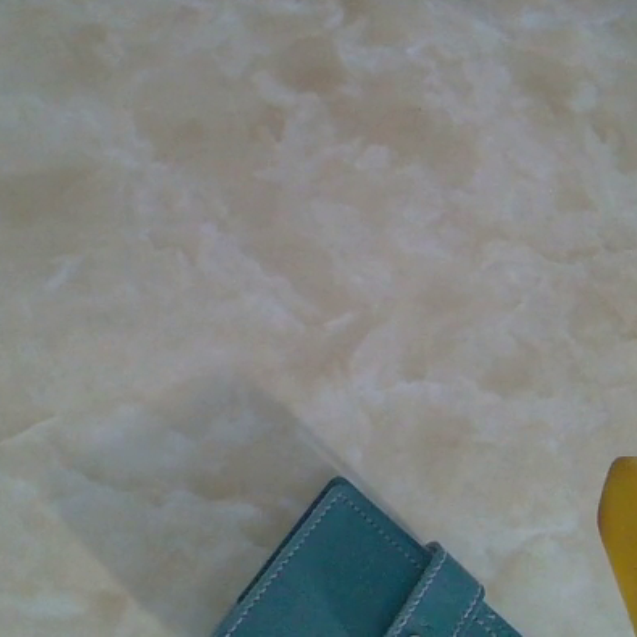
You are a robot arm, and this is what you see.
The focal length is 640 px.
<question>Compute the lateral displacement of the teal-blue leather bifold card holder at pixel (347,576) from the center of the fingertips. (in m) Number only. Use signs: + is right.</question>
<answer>+0.02</answer>
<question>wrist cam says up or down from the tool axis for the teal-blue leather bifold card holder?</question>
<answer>down</answer>
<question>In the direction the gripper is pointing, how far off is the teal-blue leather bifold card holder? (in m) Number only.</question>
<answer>0.08</answer>
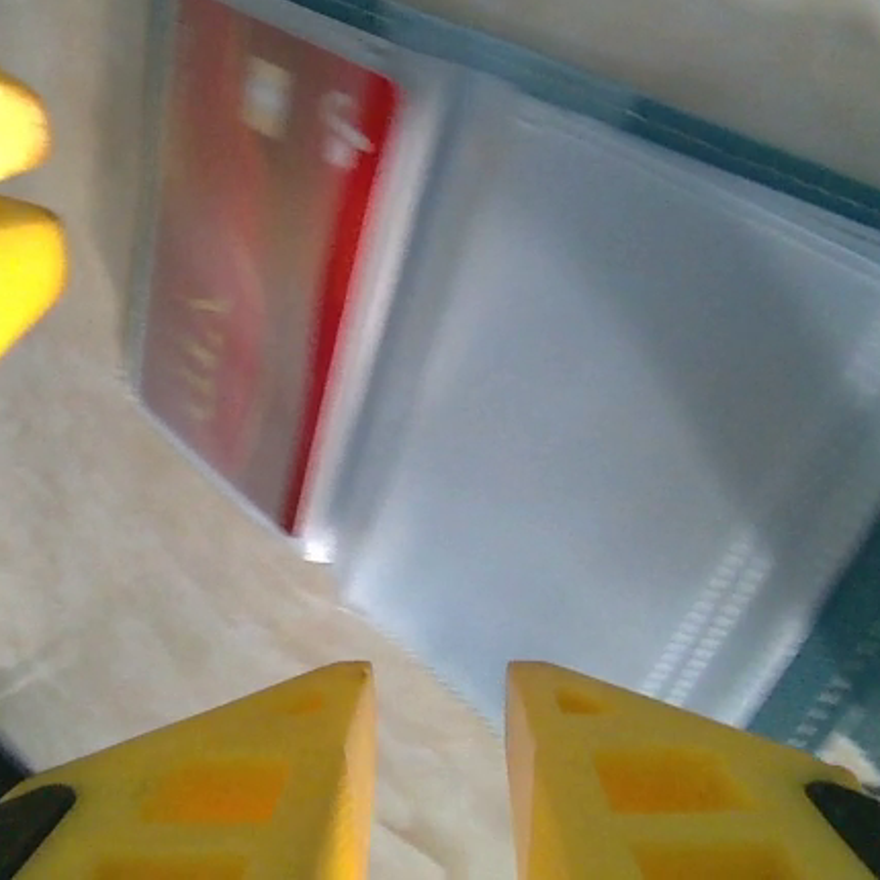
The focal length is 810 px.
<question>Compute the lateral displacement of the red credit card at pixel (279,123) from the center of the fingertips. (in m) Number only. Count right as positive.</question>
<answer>-0.03</answer>
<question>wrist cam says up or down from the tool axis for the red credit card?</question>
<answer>up</answer>
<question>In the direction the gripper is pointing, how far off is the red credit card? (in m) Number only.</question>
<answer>0.07</answer>
